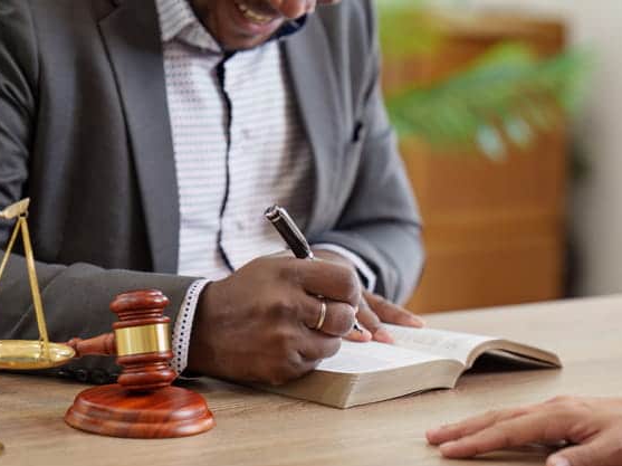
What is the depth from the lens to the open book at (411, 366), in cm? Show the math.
Edge pixels: (263, 388), (516, 341)
Physical span across the view ~ 27.1 cm
Span in the image = sqrt((516 - 263)**2 + (388 - 341)**2) = 257 px
Focal length ~ 1320 px
Depth = focal length * physical span / span in the image = 1320 * 27.1 / 257 = 139.2 cm
